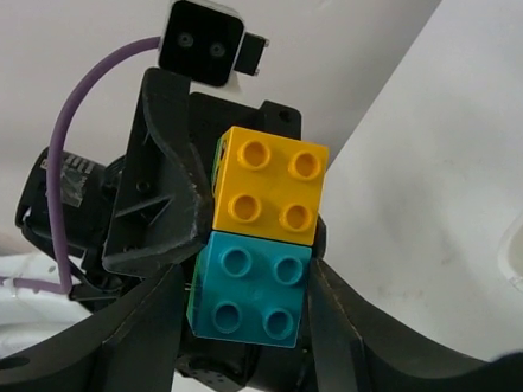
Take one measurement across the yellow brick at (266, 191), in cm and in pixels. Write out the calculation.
Actual span ≈ 3.1 cm
Endpoints: (258, 236), (276, 137)
Apparent span = sqrt((276 - 258)^2 + (236 - 137)^2) = 101 px
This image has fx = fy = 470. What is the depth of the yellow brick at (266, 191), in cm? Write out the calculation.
Distance = focal length * actual span / apparent span = 470 * 3.1 / 101 = 14.4 cm
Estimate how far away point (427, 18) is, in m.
0.61
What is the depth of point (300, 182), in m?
0.14
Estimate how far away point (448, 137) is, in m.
0.42
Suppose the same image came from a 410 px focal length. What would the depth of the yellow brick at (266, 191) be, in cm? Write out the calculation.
Distance = focal length * actual span / apparent span = 410 * 3.1 / 101 = 12.6 cm
